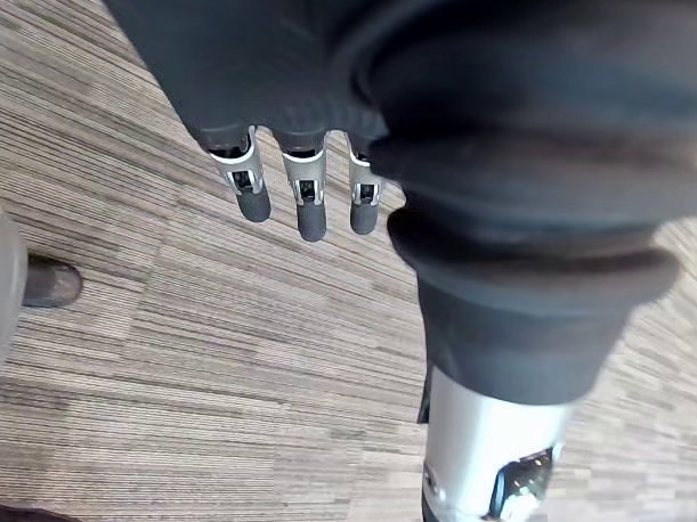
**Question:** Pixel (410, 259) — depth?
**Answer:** Pixel (410, 259) has a depth from the camera of 2.7 in.

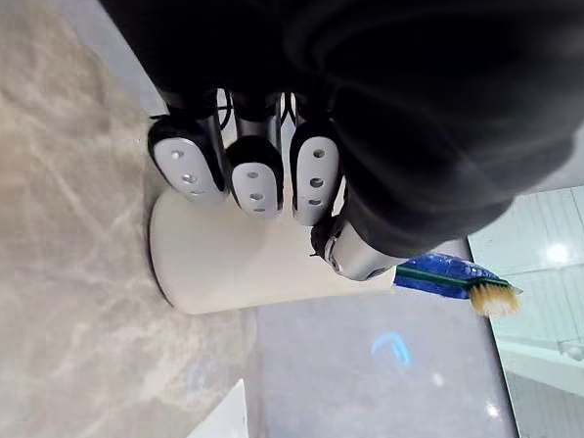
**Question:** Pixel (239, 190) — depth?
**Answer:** Pixel (239, 190) has a depth from the camera of 4.8 in.

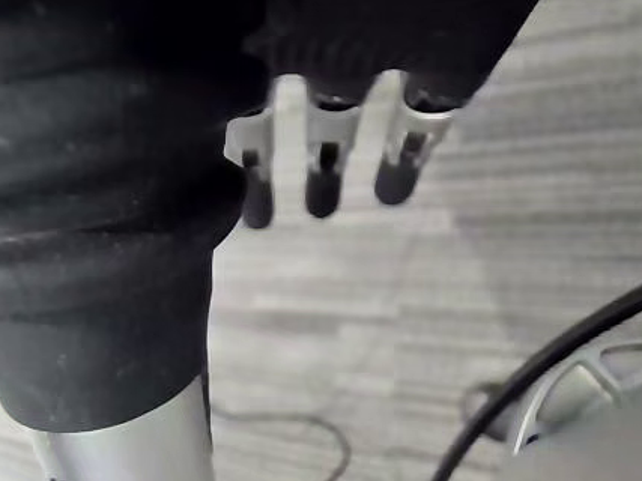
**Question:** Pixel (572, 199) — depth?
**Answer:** Pixel (572, 199) has a depth from the camera of 21.4 in.

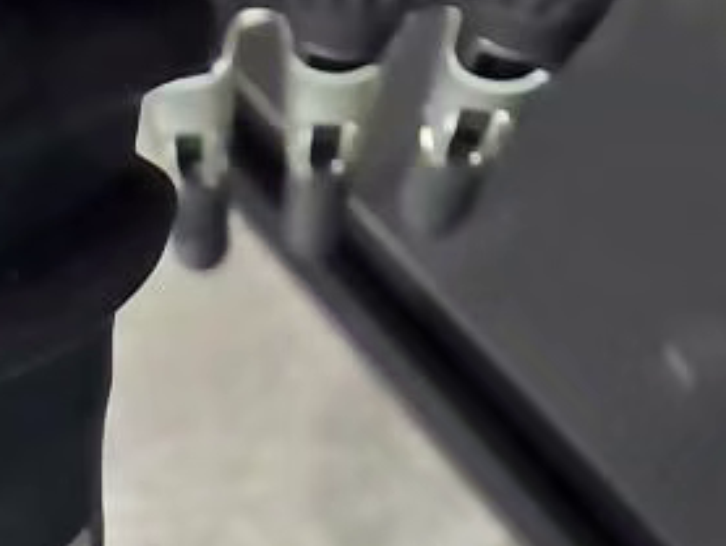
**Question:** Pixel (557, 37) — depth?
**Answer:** Pixel (557, 37) has a depth from the camera of 4.4 in.

